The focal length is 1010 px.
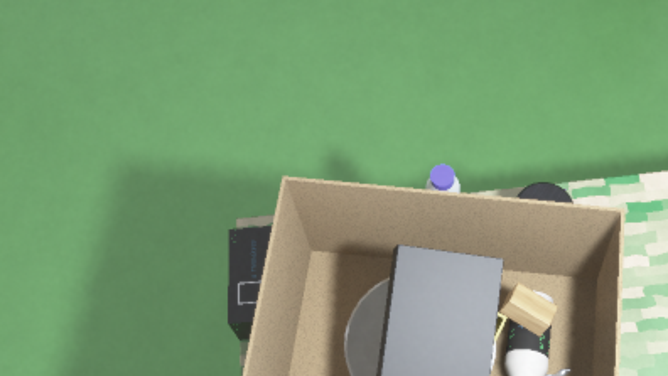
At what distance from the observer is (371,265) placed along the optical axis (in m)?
1.31

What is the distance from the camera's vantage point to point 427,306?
3.499 feet

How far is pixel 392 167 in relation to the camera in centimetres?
204.8

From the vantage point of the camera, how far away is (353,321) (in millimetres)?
1226

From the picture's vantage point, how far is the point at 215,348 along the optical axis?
6.336 ft

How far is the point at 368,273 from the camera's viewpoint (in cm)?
130.8

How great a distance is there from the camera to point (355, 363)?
1217mm

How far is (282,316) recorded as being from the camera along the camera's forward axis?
3.910 ft

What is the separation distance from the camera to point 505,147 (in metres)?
2.04
